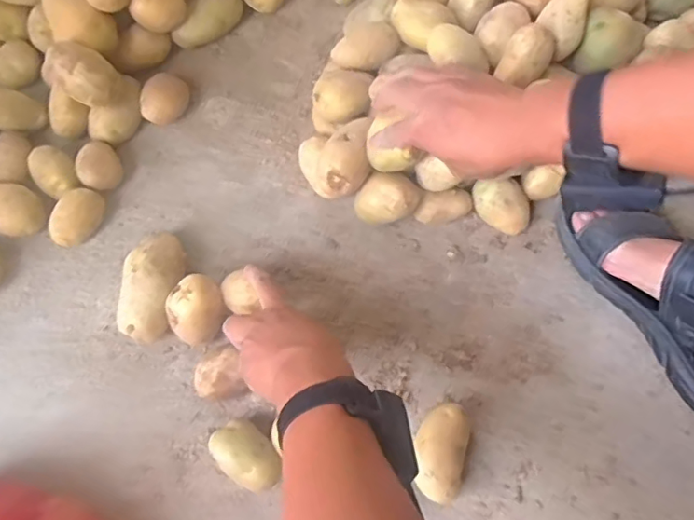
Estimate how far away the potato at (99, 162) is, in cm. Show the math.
Opposite edges: (99, 140), (99, 190)
Actual size ≈ 5.7 cm
Size in pixels = 190 - 140 = 50 px
Focal length ≈ 550 px
Distance = focal length × actual size / size in pixels = 550 × 5.7 / 50 = 62.7 cm
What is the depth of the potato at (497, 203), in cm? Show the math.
Opposite edges: (473, 206), (530, 206)
Actual size ≈ 6.2 cm
Size in pixels = 530 - 473 = 57 px
Distance = focal length × actual size / size in pixels = 550 × 6.2 / 57 = 59.8 cm
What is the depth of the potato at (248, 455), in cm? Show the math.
Opposite edges: (218, 428), (275, 484)
Actual size ≈ 7.7 cm
Size in pixels = √((275 - 218)² + (484 - 428)²) = 80 px
Distance = focal length × actual size / size in pixels = 550 × 7.7 / 80 = 52.9 cm
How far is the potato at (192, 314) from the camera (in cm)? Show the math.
Opposite edges: (196, 273), (196, 346)
Actual size ≈ 7.4 cm
Size in pixels = 346 - 273 = 73 px
Distance = focal length × actual size / size in pixels = 550 × 7.4 / 73 = 55.8 cm
